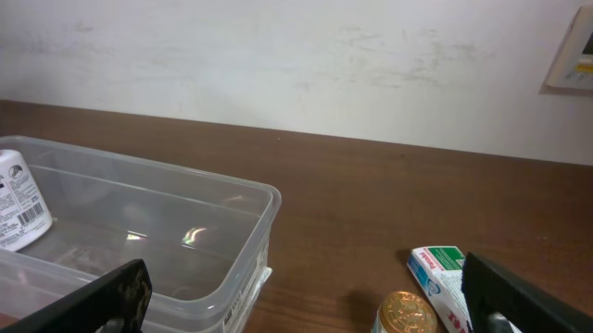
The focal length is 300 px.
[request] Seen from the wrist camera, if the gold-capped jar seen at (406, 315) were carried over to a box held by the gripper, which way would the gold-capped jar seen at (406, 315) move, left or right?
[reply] left
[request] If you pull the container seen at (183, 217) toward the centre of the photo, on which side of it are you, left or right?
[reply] right
